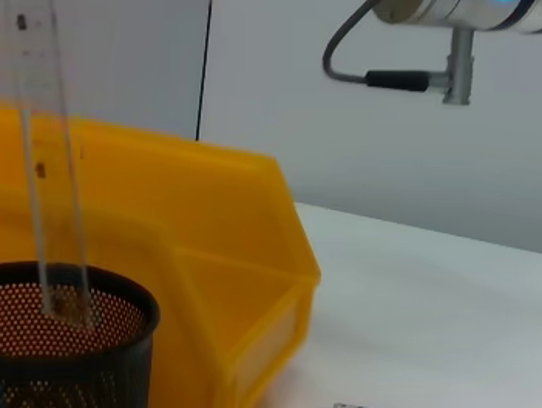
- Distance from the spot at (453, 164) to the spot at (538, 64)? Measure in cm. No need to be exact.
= 11
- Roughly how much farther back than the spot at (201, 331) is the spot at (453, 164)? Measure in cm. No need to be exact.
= 47
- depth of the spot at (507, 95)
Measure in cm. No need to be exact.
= 84
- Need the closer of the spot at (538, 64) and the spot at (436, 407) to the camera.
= spot at (436, 407)
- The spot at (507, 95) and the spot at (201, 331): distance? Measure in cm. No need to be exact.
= 53
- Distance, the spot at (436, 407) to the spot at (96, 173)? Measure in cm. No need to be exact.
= 23
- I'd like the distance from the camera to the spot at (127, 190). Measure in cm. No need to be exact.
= 53
